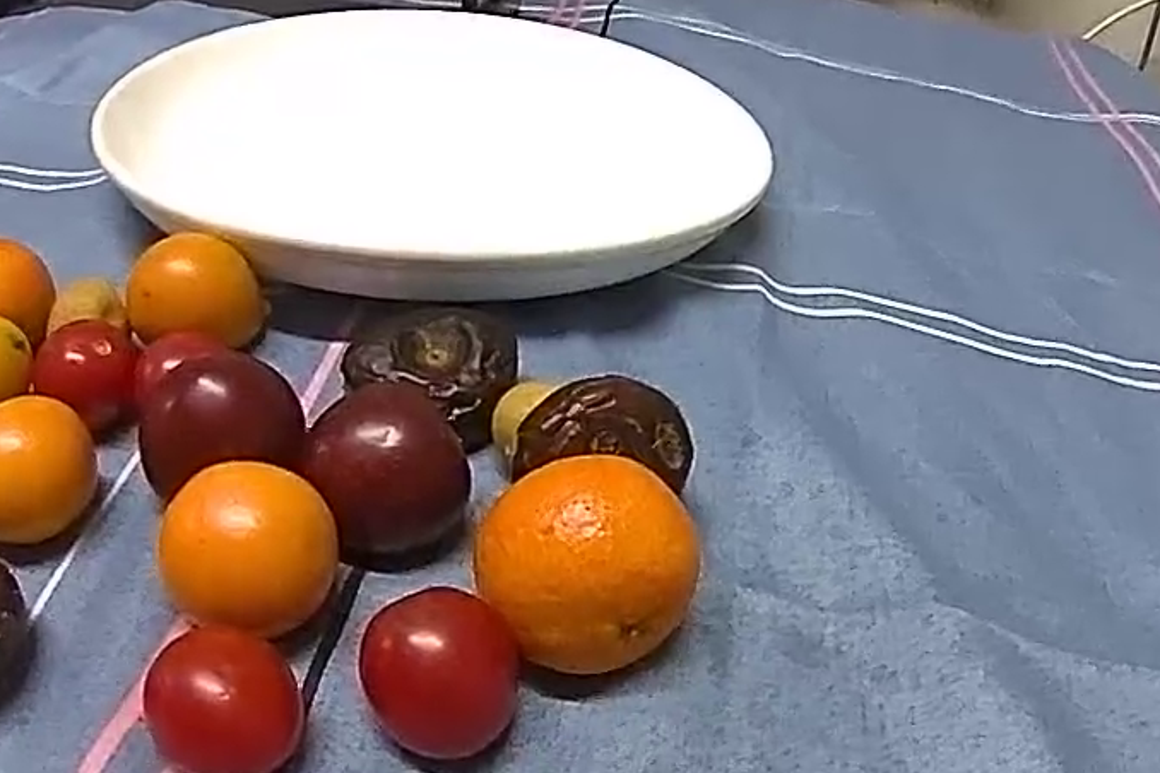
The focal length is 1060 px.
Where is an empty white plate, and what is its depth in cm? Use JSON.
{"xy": [278, 129], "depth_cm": 40.1}
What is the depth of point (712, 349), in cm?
32.0
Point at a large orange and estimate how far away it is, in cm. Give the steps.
Location: (585, 565)
Endpoints: (529, 472), (652, 653)
Apparent size = √((652 - 529)² + (653 - 472)²) = 219 px
Actual size ≈ 4.3 cm
Distance = focal length × actual size / apparent size = 1060 × 4.3 / 219 = 20.8 cm
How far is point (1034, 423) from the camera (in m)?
0.31
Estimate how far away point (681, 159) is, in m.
0.41
